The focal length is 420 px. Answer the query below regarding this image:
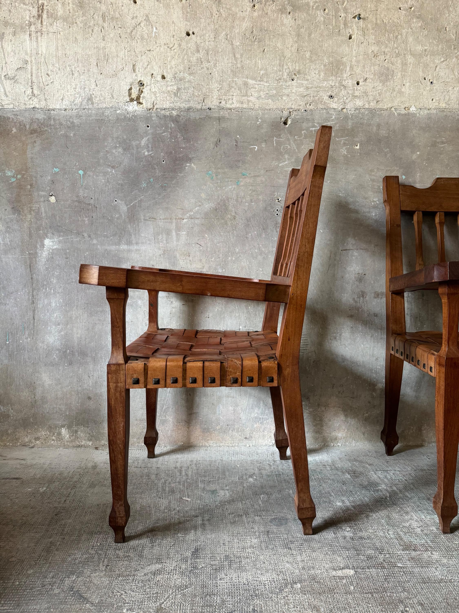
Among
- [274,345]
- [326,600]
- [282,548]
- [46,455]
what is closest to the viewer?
[326,600]

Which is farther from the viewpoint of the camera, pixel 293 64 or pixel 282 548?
pixel 293 64

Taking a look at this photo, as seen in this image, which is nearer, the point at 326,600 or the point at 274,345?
the point at 326,600

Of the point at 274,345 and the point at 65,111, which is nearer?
the point at 274,345

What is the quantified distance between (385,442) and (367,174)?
3.98ft

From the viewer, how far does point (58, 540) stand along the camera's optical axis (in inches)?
49.5

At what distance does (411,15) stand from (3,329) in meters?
2.33

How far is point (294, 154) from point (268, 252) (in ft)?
1.50

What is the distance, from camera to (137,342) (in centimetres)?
150

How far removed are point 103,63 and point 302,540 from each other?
203 cm

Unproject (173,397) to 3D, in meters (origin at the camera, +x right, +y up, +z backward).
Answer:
(-0.26, -0.42, -1.95)

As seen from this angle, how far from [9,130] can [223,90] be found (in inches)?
38.3

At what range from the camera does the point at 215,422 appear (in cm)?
195

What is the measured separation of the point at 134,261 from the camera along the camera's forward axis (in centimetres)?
191

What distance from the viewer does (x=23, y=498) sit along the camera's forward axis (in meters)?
1.50

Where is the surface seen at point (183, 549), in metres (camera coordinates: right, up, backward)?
(-0.13, -0.70, -1.22)

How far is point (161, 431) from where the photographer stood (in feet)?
6.39

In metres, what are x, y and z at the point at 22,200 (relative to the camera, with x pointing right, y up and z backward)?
(-0.93, 0.48, -1.89)

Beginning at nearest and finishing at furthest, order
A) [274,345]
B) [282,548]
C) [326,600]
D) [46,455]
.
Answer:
[326,600]
[282,548]
[274,345]
[46,455]

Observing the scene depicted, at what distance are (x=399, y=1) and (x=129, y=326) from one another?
1907mm

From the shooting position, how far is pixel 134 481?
1618 millimetres

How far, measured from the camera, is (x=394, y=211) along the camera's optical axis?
182 centimetres

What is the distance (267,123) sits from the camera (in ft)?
6.19
